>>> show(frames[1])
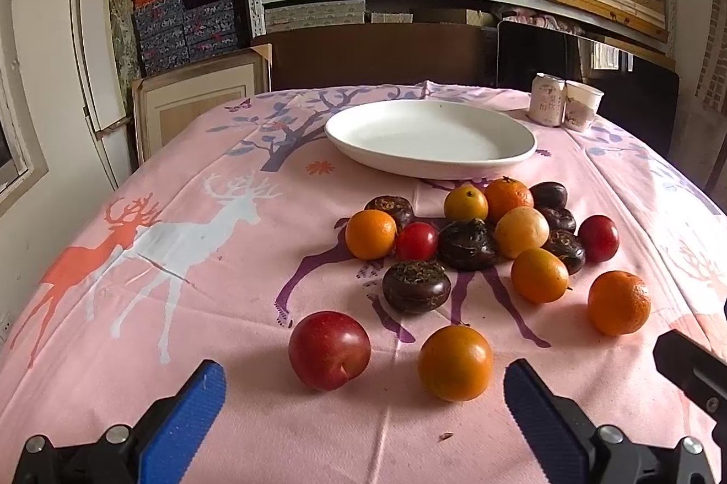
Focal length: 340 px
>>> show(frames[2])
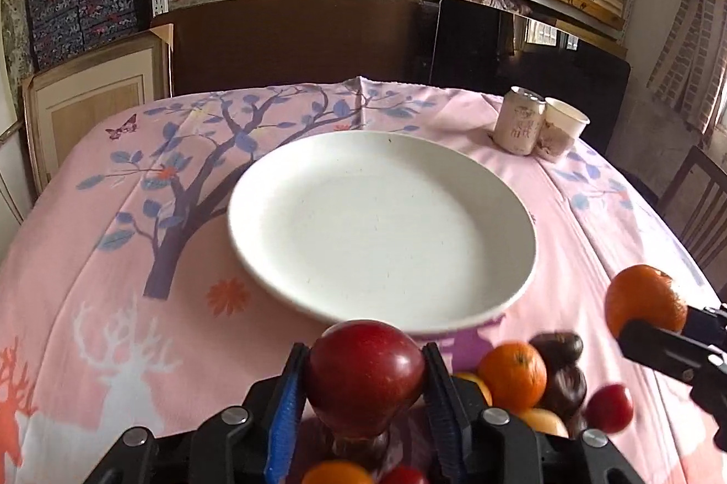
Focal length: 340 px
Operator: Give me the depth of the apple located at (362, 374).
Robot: 9.4 cm
